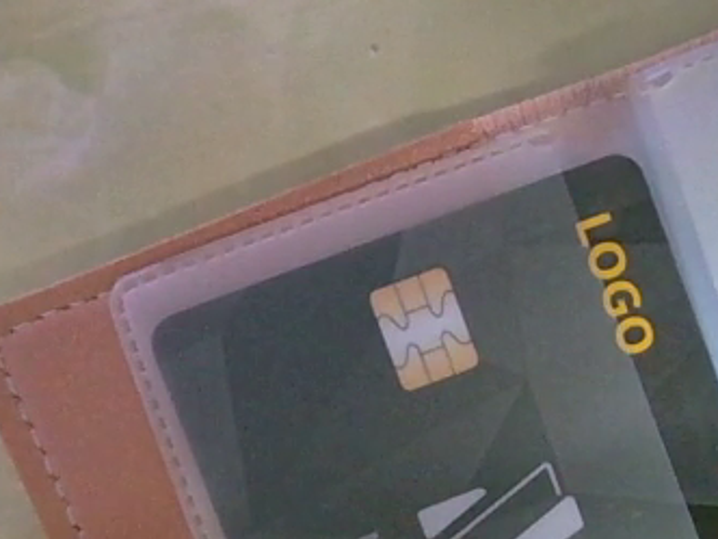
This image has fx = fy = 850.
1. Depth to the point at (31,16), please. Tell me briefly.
Roughly 10.8 cm from the viewpoint.
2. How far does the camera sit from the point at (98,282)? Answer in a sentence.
Its depth is about 10.2 cm.
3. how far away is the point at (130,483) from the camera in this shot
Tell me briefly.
9.9 cm, roughly.
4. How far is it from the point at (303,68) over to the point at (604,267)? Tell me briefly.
Around 4.3 cm.
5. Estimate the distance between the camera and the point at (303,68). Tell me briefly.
Around 10.4 cm.
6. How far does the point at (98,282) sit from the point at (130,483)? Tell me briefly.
About 2.3 cm, straight-line.
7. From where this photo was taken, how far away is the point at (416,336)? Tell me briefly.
Estimated at 9.1 cm.
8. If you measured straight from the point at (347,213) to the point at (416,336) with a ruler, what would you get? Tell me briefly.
Straight line: 1.6 cm.
